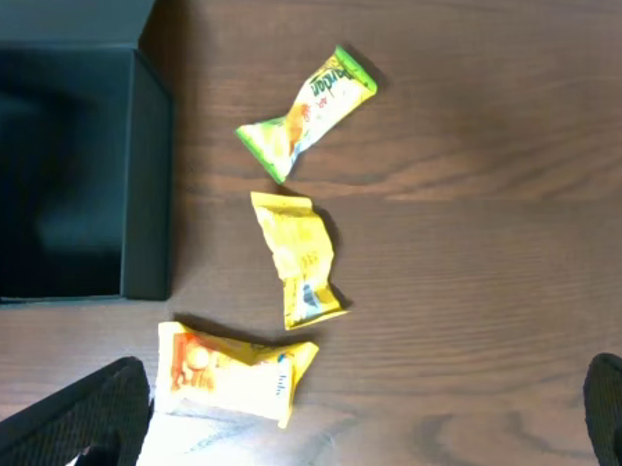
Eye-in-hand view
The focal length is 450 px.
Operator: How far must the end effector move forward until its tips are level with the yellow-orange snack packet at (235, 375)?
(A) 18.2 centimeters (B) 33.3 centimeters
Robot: A
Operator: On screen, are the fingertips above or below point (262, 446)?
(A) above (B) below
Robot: A
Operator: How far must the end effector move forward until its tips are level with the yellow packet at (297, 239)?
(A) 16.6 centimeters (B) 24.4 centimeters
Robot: B
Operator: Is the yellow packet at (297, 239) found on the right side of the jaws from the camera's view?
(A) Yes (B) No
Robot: B
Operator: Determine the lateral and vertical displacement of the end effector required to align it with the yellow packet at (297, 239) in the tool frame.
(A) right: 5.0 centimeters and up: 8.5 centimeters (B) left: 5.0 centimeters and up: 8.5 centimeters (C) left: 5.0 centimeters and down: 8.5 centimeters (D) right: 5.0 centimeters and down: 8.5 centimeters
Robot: C
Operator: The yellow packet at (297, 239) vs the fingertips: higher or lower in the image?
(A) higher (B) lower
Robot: A
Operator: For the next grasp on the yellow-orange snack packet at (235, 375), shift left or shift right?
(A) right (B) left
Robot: B
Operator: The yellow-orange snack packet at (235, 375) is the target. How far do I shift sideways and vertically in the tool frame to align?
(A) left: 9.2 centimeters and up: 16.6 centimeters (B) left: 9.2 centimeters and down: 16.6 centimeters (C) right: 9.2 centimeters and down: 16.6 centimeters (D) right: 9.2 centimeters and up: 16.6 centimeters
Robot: B
